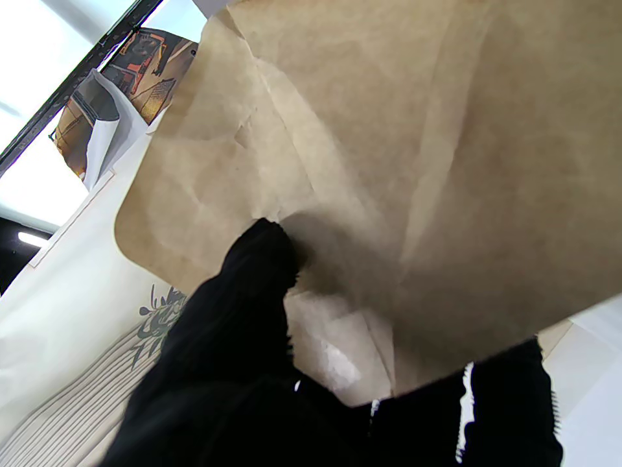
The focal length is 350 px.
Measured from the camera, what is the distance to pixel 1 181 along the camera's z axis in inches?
127.15

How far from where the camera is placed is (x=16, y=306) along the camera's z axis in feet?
3.547

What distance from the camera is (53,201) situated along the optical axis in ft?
11.583

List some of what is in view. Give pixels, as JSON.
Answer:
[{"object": "envelope", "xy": [442, 150]}]

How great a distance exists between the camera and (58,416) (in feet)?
2.464

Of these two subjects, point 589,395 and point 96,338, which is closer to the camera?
point 589,395

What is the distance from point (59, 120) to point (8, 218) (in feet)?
3.556

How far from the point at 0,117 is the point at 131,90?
1.099 meters

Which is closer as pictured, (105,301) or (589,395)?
(589,395)

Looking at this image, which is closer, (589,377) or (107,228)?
(589,377)

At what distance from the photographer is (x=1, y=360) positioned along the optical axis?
0.984 m

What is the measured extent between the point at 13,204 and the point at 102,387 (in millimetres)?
3599

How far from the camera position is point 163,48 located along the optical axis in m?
3.177

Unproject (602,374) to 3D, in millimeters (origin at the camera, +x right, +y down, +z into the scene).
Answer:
(333, 160, 383)

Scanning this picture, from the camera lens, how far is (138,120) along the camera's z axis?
9.360 feet

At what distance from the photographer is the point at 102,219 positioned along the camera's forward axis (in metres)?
1.105

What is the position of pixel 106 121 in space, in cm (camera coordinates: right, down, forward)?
(-161.9, -88.6, 288.5)

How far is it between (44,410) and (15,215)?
3.559 m
